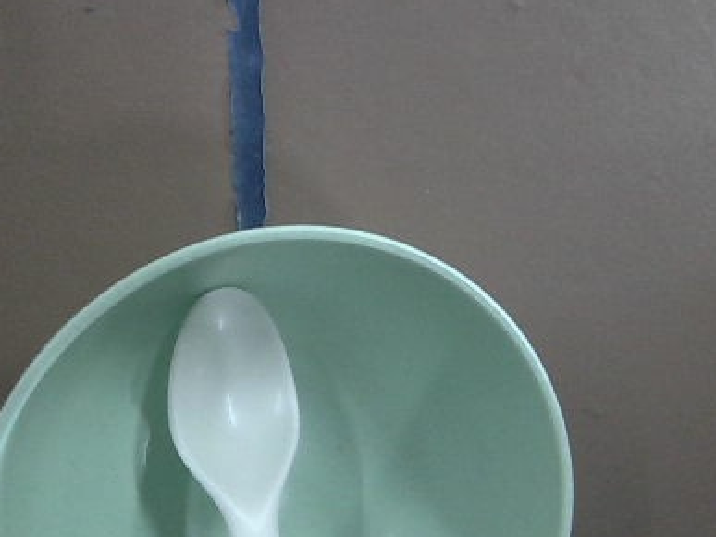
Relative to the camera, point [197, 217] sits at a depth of twenty-two centimetres.
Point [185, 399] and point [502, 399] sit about eight centimetres from each other.
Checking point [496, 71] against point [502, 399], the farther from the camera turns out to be point [496, 71].
